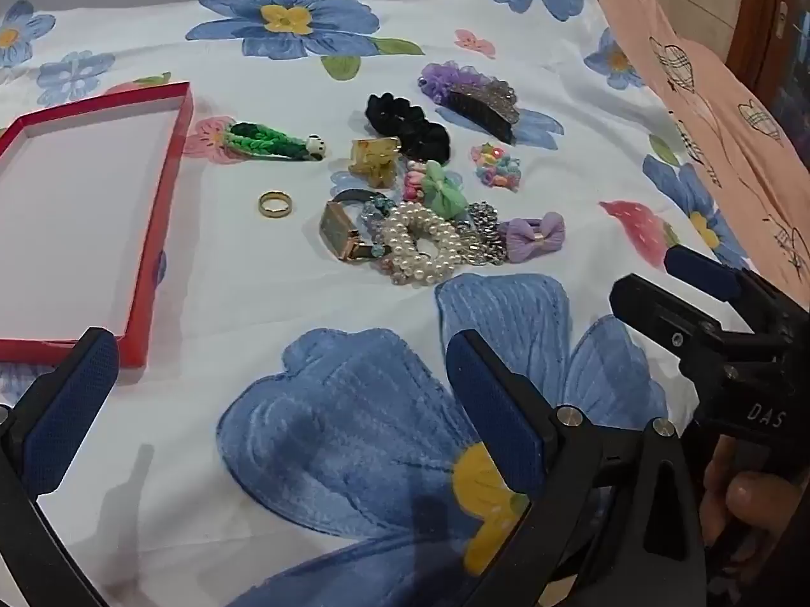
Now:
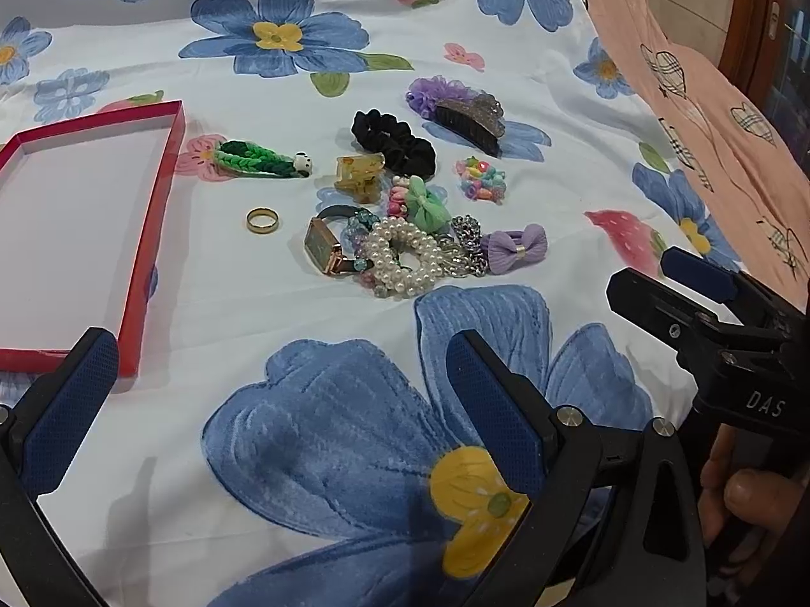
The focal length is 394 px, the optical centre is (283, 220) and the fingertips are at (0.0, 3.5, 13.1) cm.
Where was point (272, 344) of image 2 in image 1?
[289, 334]
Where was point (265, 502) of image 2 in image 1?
[284, 502]
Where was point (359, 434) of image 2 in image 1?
[382, 428]
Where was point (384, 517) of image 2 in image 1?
[407, 515]
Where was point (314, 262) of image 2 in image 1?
[329, 247]
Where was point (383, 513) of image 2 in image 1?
[407, 511]
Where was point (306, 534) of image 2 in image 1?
[326, 533]
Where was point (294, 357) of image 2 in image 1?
[312, 347]
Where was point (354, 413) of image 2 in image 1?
[376, 406]
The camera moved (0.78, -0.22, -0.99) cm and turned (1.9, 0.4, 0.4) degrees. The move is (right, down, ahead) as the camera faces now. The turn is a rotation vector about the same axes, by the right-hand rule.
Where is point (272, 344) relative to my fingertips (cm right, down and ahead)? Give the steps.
Match in image 1: (289, 334)
Lens distortion: too large to triangulate
Depth ≈ 20.1 cm
Right of the camera ≈ -0.6 cm
Down from the camera ≈ 6.6 cm
Offset = (right, down, depth) - fingertips = (-0.6, 6.6, 20.1) - (0.0, 3.5, 13.1) = (-0.6, 3.1, 7.0) cm
Is that point where the fingertips would close? no
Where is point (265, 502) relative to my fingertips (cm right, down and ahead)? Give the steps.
Match in image 1: (284, 502)
Lens distortion: too large to triangulate
Depth ≈ 13.0 cm
Right of the camera ≈ -0.7 cm
Down from the camera ≈ 11.5 cm
Offset = (right, down, depth) - fingertips = (-0.7, 11.5, 13.0) - (0.0, 3.5, 13.1) = (-0.7, 8.0, -0.1) cm
Is that point where the fingertips would close? no
